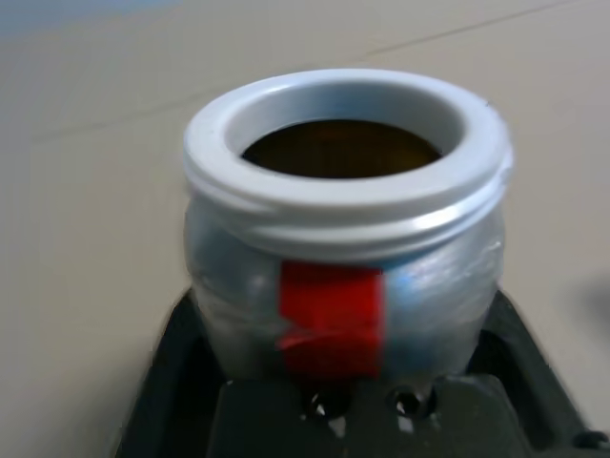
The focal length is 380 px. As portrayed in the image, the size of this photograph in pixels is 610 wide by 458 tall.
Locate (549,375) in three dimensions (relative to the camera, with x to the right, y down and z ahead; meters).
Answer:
(0.046, 0.027, 0.070)

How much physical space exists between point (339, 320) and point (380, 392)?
0.044 feet

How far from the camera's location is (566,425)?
0.063 meters

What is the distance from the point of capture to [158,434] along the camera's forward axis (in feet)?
0.219

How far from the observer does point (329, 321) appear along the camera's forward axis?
62 millimetres

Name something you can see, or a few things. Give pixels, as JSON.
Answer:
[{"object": "bottle", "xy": [345, 224]}]

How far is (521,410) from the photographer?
69 millimetres

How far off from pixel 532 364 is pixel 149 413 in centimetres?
7.3

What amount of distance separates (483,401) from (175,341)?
61mm

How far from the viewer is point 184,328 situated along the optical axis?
85 mm

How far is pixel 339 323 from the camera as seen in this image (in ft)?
0.204

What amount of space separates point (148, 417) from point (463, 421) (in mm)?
55

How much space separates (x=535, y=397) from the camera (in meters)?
0.068

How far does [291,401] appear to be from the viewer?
6.1 centimetres

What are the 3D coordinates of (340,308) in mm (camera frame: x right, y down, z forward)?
(6, 13, 62)
